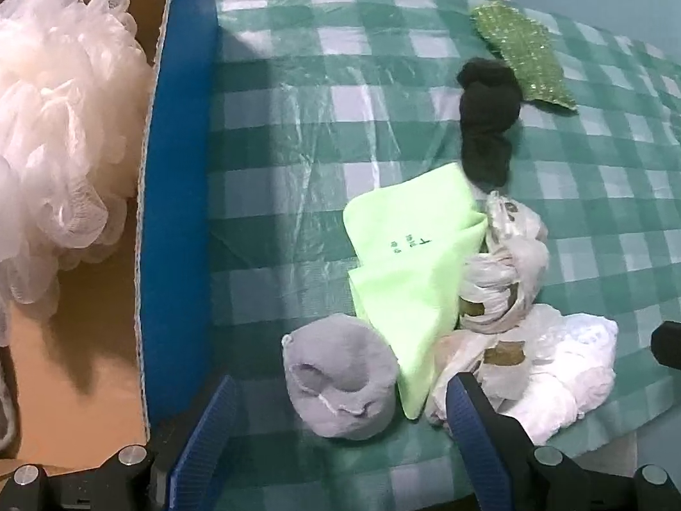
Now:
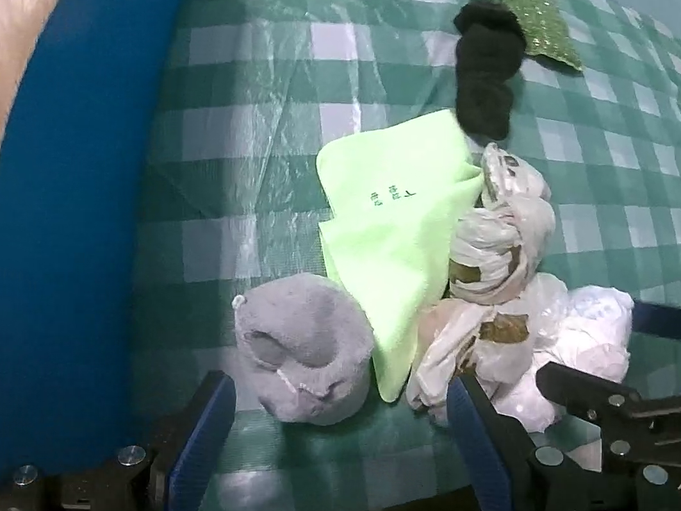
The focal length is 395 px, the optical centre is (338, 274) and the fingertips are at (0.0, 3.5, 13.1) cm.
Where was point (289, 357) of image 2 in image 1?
[329, 384]
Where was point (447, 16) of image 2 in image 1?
[451, 71]
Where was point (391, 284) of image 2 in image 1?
[410, 320]
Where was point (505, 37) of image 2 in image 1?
[503, 92]
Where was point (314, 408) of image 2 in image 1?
[351, 425]
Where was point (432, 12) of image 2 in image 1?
[437, 68]
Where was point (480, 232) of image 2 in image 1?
[483, 274]
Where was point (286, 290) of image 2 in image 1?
[325, 329]
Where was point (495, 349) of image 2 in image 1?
[497, 371]
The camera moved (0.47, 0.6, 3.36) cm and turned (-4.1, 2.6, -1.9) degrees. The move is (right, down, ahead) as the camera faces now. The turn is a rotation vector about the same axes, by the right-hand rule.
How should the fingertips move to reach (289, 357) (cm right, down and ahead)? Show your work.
Match in image 1: (329, 384)
Lens distortion: too large to triangulate
Depth ≈ 13.7 cm
Right of the camera = (x − centre x) × depth ÷ focal length = (289 − 338) × 13.7 ÷ 395 = -1.7 cm
Down from the camera = (y − centre y) × depth ÷ focal length = (357 − 274) × 13.7 ÷ 395 = 2.9 cm
Offset = (right, down, depth) − fingertips = (-1.7, 2.9, 13.7) − (0.0, 3.5, 13.1) = (-1.7, -0.6, 0.6) cm
Is that point where the fingertips would close? maybe
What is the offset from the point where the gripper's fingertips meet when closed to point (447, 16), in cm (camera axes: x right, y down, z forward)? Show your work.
Match in image 1: (451, 71)
Lens distortion: too large to triangulate
Depth ≈ 21.8 cm
Right of the camera ≈ 7.4 cm
Down from the camera ≈ -17.5 cm
Offset = (right, down, depth) − fingertips = (7.4, -17.5, 21.8) − (0.0, 3.5, 13.1) = (7.4, -21.0, 8.7) cm
Is that point where the fingertips would close? no
